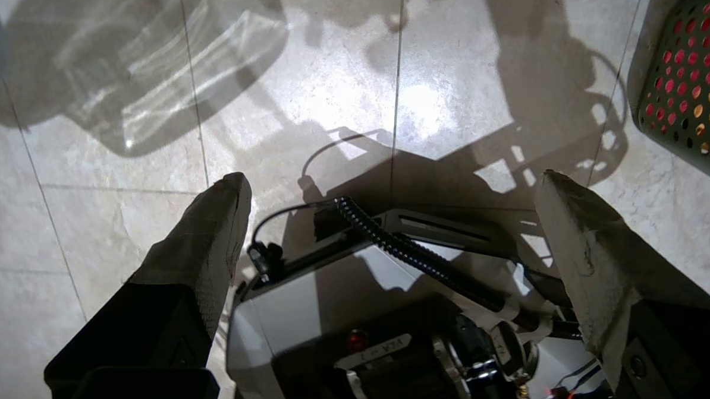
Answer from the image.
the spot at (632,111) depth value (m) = 0.60
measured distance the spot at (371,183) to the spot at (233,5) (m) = 0.36
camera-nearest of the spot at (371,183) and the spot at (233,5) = spot at (233,5)
